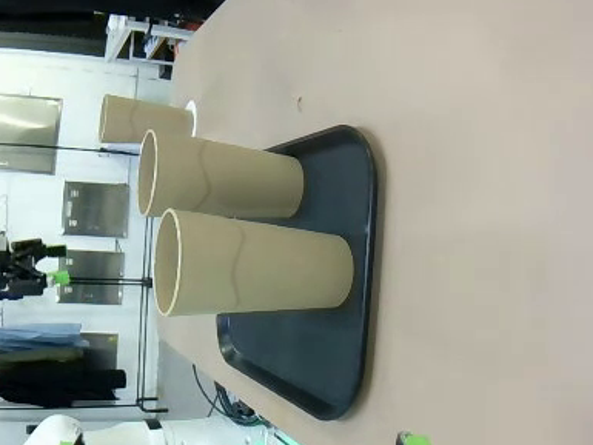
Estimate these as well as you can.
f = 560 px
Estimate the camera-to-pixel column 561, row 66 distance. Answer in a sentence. Along the camera's viewing axis, pixel column 561, row 66 is 30.3 cm out.
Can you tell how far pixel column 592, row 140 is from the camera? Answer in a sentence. Measured from the camera, pixel column 592, row 140 is 28.3 cm away.
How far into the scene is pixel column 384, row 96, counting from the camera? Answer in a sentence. The depth of pixel column 384, row 96 is 46.5 cm.
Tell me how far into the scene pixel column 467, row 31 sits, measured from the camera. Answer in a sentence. The depth of pixel column 467, row 31 is 37.7 cm.
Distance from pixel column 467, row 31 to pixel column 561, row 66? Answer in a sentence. The real-world distance between pixel column 561, row 66 and pixel column 467, row 31 is approximately 9.3 cm.
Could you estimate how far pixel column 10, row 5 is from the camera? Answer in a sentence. Along the camera's viewing axis, pixel column 10, row 5 is 210.1 cm out.
